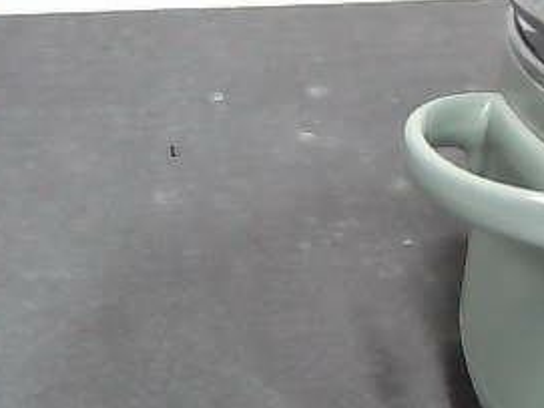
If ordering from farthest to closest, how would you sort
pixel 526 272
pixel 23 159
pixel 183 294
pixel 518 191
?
1. pixel 23 159
2. pixel 183 294
3. pixel 526 272
4. pixel 518 191

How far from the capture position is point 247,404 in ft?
1.05

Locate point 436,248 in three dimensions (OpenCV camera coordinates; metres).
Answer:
(0.075, 0.020, 0.412)

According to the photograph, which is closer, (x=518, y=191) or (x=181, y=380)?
(x=518, y=191)

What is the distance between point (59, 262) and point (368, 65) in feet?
0.98

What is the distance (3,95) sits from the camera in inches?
23.14

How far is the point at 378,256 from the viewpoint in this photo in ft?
1.34

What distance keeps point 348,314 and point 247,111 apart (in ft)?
0.73

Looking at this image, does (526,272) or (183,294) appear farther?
(183,294)

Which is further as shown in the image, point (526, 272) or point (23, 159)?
point (23, 159)

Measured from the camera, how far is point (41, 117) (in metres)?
0.56

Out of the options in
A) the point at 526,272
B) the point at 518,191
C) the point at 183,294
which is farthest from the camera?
the point at 183,294

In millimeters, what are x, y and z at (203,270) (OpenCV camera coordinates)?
(-30, 29, 401)

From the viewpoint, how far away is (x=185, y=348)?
13.78 inches

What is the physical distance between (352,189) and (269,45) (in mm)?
233

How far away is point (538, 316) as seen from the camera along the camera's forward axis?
233 mm

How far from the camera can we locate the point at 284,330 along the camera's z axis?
359mm

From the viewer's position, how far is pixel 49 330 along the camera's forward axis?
0.36 metres

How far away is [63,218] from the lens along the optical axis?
0.45 meters

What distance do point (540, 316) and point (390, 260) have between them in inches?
6.80

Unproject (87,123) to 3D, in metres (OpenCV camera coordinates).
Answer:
(-0.107, -0.046, 0.549)

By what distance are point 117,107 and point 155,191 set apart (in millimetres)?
118

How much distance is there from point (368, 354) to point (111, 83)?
32.6 cm
